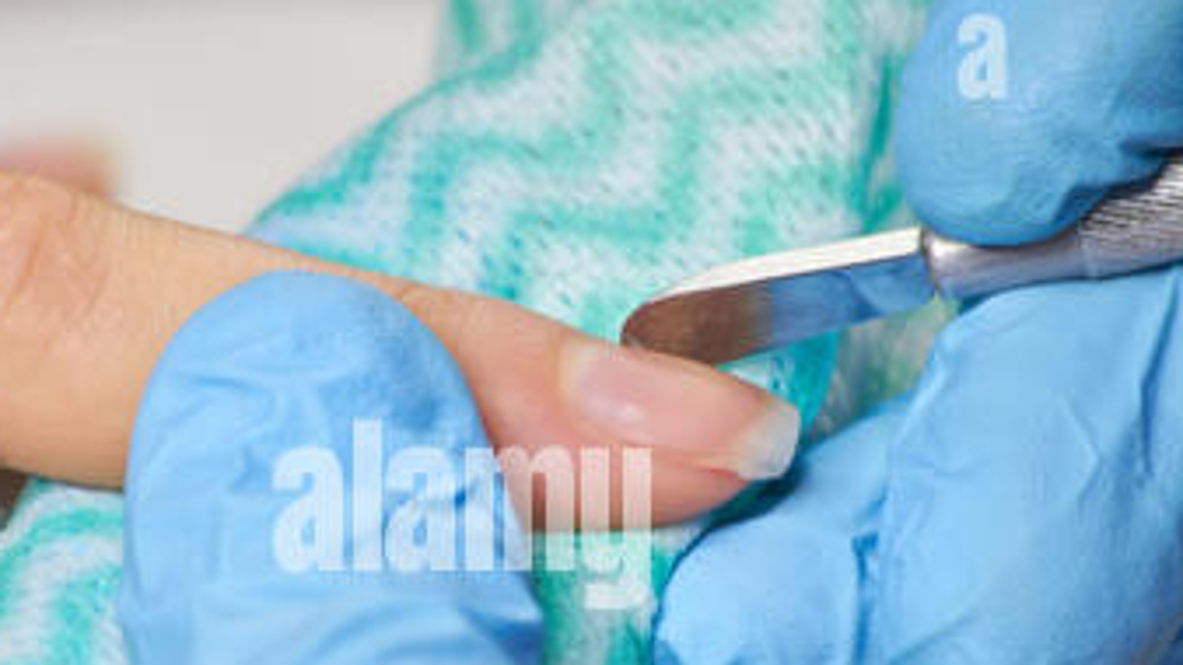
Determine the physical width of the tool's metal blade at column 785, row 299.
0.005 m.

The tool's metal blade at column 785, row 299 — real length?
0.019 m.

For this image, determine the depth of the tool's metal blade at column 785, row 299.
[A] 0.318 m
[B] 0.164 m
[B]

